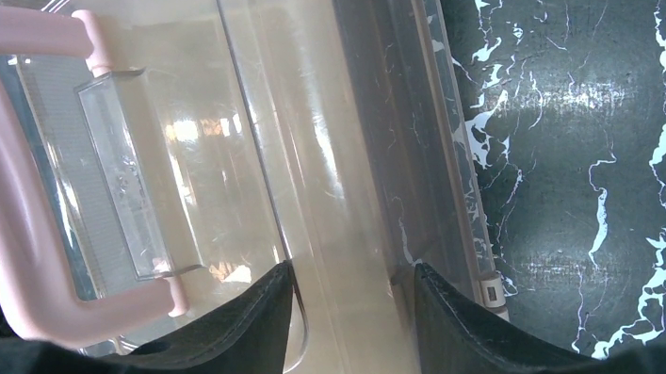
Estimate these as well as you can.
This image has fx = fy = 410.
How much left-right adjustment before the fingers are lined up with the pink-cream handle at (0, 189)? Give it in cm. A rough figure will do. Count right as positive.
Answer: -11
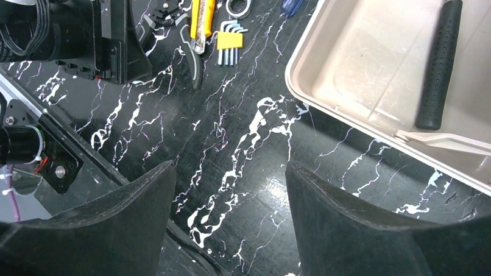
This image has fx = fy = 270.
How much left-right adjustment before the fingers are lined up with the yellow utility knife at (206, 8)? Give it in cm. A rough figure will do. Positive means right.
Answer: -3
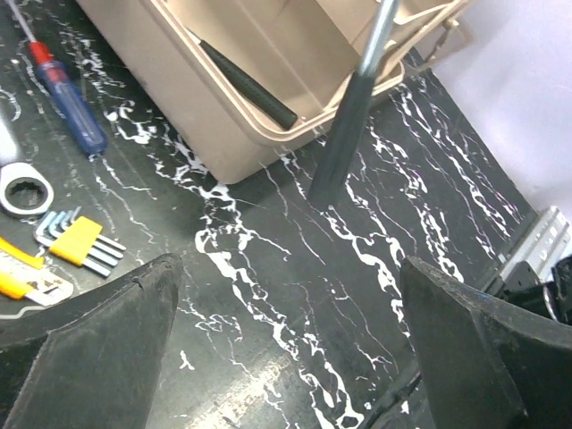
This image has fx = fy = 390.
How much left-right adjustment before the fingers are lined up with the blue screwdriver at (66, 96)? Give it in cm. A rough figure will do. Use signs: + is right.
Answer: -18
